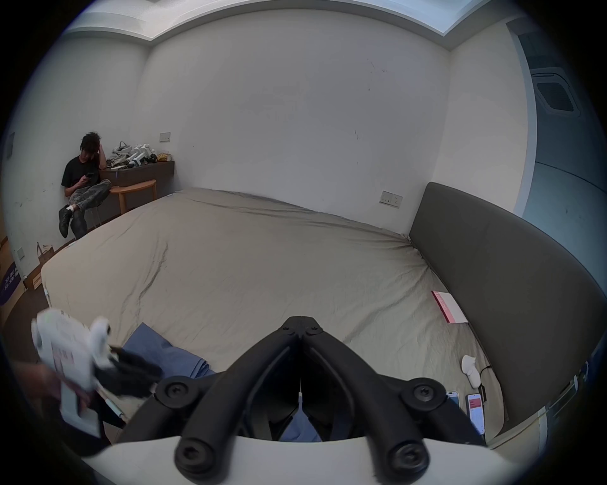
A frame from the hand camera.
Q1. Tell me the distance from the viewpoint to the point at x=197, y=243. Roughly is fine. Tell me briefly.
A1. It's roughly 0.71 m from the lens.

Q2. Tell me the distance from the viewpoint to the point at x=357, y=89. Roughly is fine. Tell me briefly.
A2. It's roughly 0.95 m from the lens.

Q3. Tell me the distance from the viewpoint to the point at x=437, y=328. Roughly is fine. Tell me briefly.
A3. It's roughly 0.51 m from the lens.

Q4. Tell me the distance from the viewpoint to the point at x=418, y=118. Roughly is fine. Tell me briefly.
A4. It's roughly 0.96 m from the lens.

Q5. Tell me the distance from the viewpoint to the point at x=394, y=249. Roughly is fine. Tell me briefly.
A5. It's roughly 1.07 m from the lens.

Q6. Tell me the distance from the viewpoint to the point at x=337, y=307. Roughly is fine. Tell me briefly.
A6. It's roughly 0.56 m from the lens.

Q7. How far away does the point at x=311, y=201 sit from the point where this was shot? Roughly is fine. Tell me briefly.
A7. It's roughly 1.39 m from the lens.

